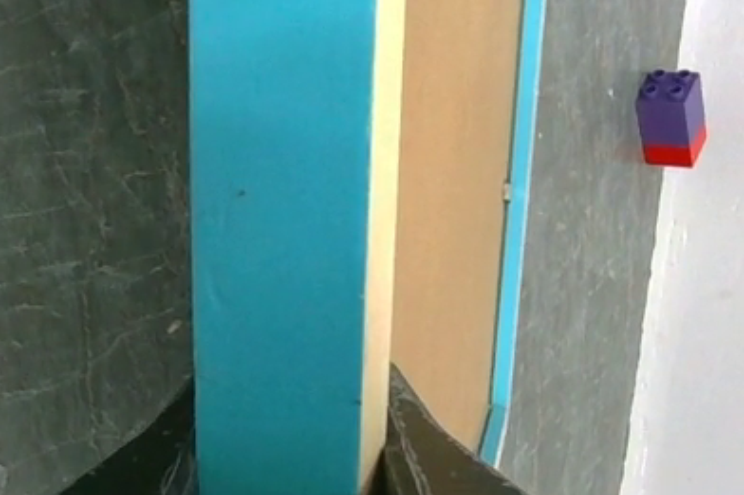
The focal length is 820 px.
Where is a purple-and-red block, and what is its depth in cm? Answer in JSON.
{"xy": [667, 93], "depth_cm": 53.1}
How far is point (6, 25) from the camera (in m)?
0.203
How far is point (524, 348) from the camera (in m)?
0.478
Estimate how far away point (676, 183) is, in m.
0.632
